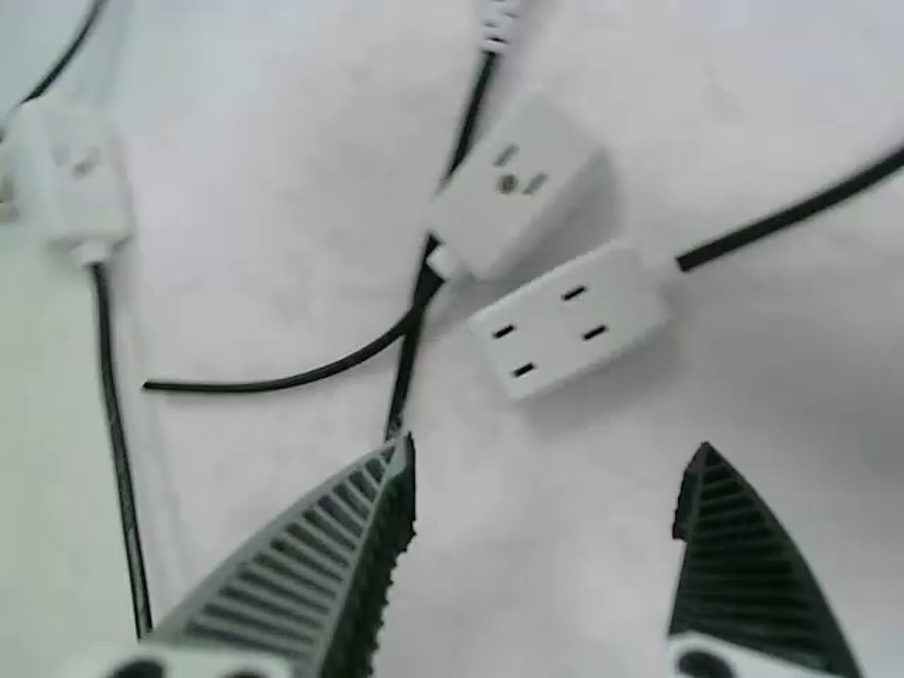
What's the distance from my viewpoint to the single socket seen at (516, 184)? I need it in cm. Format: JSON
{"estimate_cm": 17.0}

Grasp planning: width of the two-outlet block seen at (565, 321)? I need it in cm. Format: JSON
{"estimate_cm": 2.7}

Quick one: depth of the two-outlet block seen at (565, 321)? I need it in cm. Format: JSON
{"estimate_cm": 16.8}

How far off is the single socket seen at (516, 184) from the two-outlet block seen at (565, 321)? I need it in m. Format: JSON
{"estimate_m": 0.039}

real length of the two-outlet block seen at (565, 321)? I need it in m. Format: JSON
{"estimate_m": 0.047}

